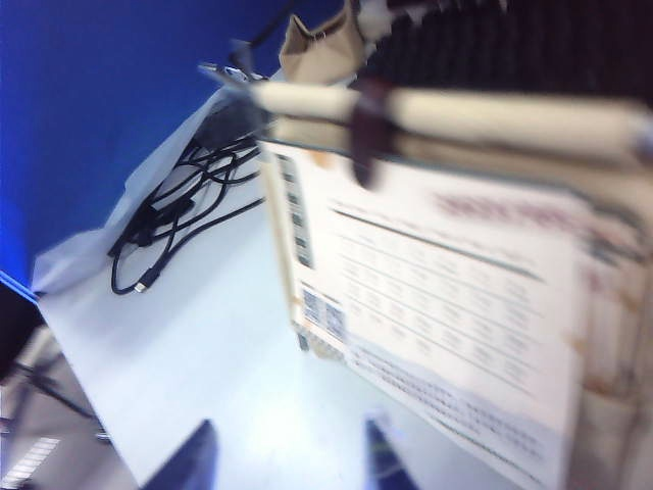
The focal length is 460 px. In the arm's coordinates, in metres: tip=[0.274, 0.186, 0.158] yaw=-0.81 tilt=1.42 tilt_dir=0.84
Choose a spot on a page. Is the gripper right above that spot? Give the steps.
Page: at (449, 296)
Going straight down, the gripper lands: below the picture
Error right in the picture ≈ 0.030 m
Error up in the picture ≈ 0.064 m
Picture right, in the arm's axes = (cos(yaw), sin(yaw)) = (cos(-0.81), sin(-0.81)) = (0.689, -0.724)
Picture up, in the arm's axes = (-sin(yaw), cos(yaw)) = (0.724, 0.689)
Move = error right × picture right + error up × picture up = 0.030 × (0.689, -0.724) + 0.064 × (0.724, 0.689) = (0.067, 0.022) m
Goal = tip + move = (0.274, 0.186) + (0.067, 0.022) = (0.341, 0.208) m
Length of the move = √(0.067² + 0.022²) = 0.071 m
Lined up (within 0.02 m)? 0.071 ≥ 0.02, so no
